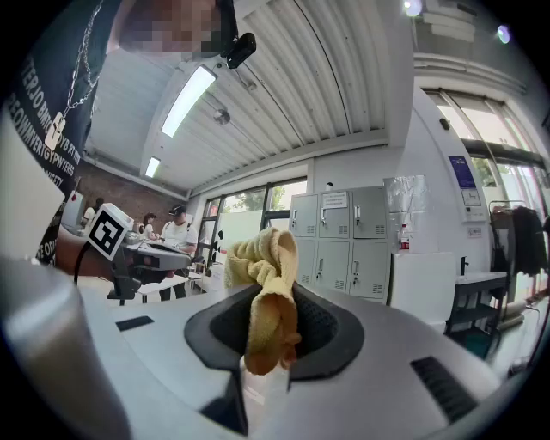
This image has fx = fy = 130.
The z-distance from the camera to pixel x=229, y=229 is 10.7 feet.
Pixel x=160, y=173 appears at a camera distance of 10.4 feet.
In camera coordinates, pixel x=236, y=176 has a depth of 9.3 feet.
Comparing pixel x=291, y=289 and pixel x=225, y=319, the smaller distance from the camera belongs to pixel x=225, y=319.
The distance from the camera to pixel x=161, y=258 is 0.6 feet.
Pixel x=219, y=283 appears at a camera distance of 6.4 feet.
